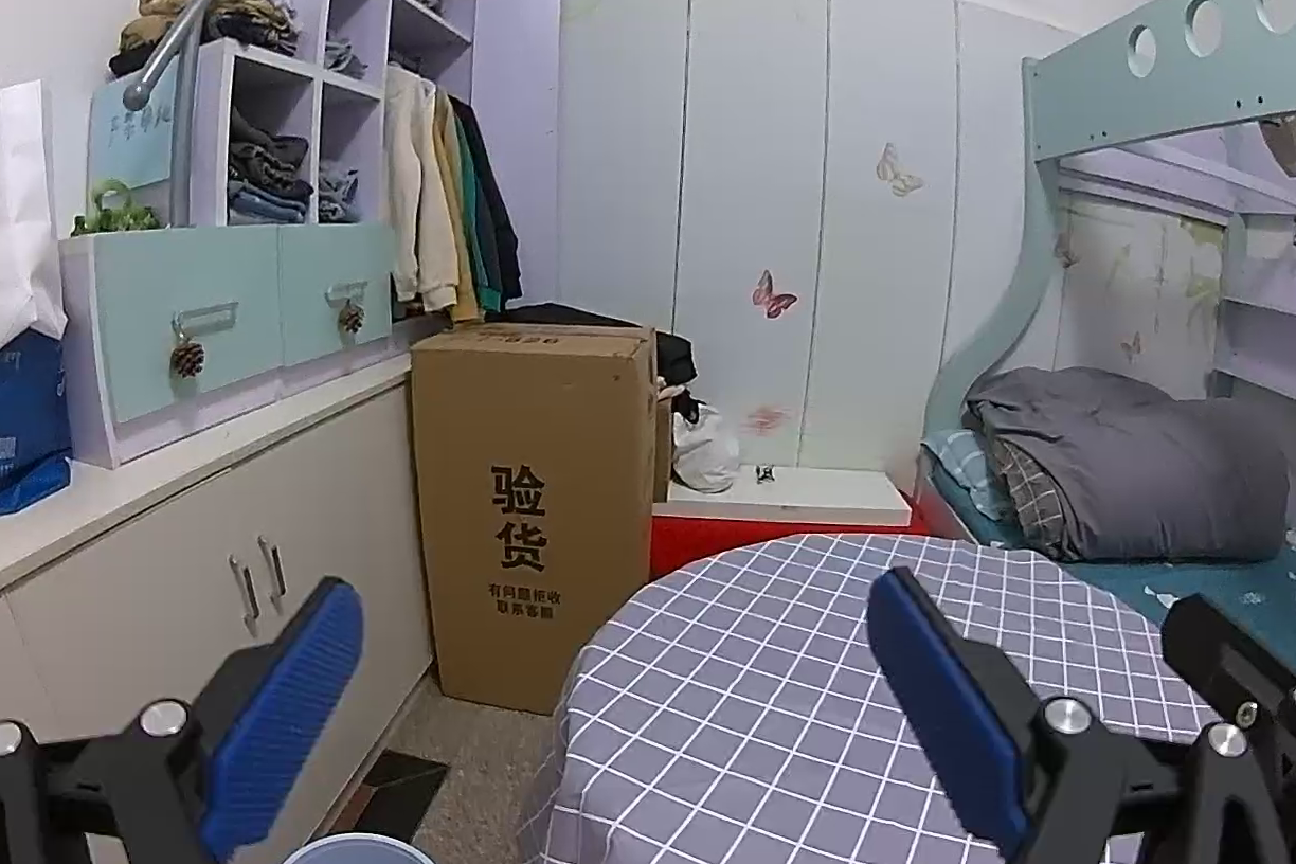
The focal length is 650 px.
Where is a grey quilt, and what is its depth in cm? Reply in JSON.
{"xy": [1115, 468], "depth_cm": 108.9}
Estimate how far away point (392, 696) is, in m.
1.210
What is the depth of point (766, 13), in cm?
158.4
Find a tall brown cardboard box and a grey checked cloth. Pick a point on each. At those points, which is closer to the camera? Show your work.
Tall brown cardboard box: pixel (533, 425), depth ≈ 119.8 cm
Grey checked cloth: pixel (739, 822), depth ≈ 32.4 cm
Depths: 32.4 < 119.8
Closer to the camera: grey checked cloth
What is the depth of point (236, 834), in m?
0.061
